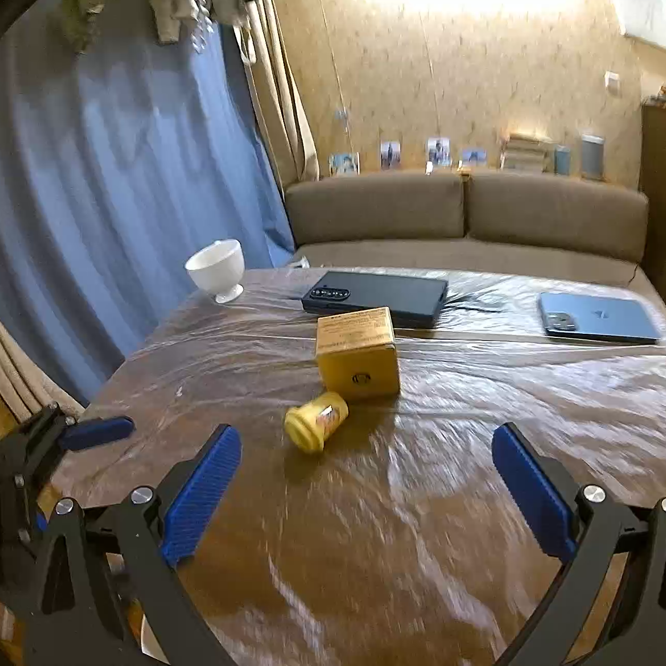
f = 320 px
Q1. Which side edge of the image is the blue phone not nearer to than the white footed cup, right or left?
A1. Left

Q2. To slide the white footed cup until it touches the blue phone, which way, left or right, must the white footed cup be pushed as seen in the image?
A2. Right

